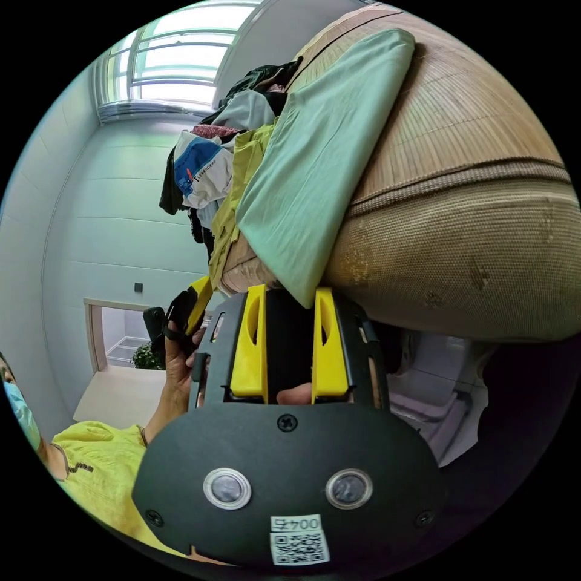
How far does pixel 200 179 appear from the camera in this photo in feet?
1.774

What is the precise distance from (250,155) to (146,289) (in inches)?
82.33

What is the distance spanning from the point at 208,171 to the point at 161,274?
1743 millimetres

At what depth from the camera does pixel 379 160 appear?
0.093 m

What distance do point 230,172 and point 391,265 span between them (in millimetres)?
686

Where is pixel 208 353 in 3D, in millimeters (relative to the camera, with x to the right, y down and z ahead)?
(-38, 27, 73)

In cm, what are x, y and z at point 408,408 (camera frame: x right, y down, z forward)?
(40.4, 37.9, 41.0)

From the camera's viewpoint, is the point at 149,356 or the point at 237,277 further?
the point at 149,356

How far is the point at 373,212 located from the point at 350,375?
0.107 meters

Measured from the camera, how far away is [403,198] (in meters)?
0.082

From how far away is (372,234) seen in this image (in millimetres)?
110

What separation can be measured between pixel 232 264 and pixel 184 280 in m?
1.725

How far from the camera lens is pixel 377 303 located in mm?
147

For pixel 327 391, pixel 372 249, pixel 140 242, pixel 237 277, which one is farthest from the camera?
pixel 140 242

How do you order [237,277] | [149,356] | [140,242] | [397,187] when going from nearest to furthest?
[397,187] < [237,277] < [140,242] < [149,356]

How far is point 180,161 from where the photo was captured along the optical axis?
493mm

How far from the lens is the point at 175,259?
71.08 inches

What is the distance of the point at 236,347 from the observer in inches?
3.00

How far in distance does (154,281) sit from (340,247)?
230.8cm

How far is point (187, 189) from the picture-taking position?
1.816ft

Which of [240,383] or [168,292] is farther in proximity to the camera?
[168,292]

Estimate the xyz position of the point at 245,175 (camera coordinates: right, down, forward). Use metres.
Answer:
(-0.136, -0.380, 0.450)

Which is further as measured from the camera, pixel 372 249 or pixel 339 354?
pixel 372 249
